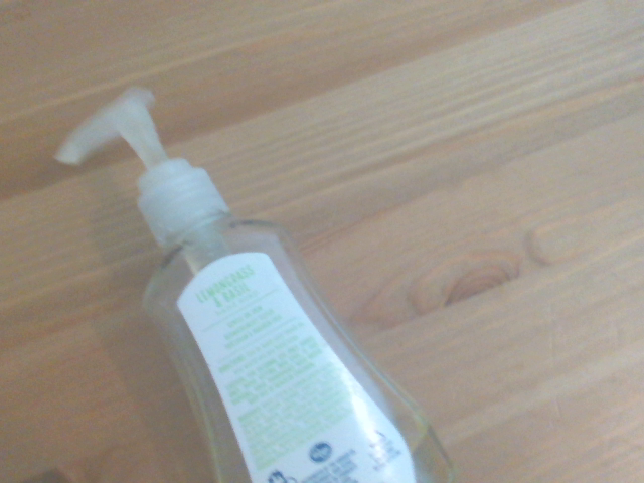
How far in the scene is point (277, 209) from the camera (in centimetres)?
26.0

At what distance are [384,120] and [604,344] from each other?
0.132m

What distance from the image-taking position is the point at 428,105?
27.7 cm

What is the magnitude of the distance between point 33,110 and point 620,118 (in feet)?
0.857

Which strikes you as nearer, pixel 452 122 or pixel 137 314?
pixel 137 314

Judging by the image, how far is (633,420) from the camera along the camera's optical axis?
9.44 inches

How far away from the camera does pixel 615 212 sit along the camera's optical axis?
0.870ft

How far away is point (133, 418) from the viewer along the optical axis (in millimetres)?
234

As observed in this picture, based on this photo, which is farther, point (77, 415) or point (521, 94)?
point (521, 94)

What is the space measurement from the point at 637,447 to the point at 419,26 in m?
0.203

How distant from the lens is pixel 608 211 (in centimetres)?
26.5

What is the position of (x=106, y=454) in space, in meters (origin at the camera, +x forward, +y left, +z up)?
(0.230, 0.080, -0.077)

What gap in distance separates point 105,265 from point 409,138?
14.1 cm

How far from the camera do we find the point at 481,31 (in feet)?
0.948

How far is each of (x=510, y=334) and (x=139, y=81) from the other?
0.638 ft

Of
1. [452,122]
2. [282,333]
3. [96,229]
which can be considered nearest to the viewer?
[282,333]

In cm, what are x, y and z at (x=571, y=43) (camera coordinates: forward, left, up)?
(28.9, -11.8, 9.7)

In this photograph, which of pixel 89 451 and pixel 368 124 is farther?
pixel 368 124

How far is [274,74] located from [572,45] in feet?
0.461

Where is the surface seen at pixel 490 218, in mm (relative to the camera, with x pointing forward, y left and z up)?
(262, -74, 13)

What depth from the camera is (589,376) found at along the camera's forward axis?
0.244 metres

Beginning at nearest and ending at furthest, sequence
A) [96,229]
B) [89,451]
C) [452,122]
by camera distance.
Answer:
[89,451] → [96,229] → [452,122]

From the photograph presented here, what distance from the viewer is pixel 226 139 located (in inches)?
10.55
